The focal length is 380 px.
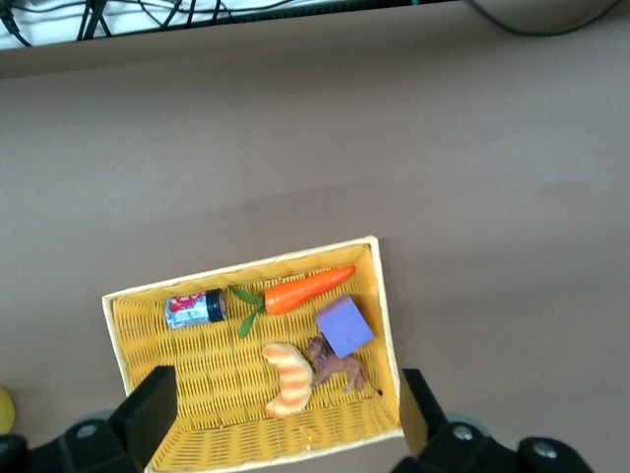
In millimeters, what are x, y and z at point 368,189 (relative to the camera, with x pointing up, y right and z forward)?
(75, 79, 589)

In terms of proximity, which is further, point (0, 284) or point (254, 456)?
point (0, 284)

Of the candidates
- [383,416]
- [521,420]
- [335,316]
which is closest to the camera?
[335,316]

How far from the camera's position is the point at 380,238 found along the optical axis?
1.949 feet

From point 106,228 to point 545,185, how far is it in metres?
0.688

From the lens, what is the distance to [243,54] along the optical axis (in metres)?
0.575

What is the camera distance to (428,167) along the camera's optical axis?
23.18 inches

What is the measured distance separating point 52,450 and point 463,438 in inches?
4.38

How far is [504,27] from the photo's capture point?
575 millimetres

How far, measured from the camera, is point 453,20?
576 millimetres

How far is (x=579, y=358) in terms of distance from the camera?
610 millimetres

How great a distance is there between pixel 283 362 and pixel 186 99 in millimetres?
424

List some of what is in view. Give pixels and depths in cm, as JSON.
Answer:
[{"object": "yellow basket", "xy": [246, 267], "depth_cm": 52.6}]

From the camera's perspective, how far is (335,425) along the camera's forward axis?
1.891 feet

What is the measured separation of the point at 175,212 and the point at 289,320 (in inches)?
9.60

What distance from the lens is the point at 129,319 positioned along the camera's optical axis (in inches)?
21.80

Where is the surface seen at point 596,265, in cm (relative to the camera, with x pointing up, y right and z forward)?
(-4.4, 44.4, 60.1)

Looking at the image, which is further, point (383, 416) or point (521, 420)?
point (521, 420)
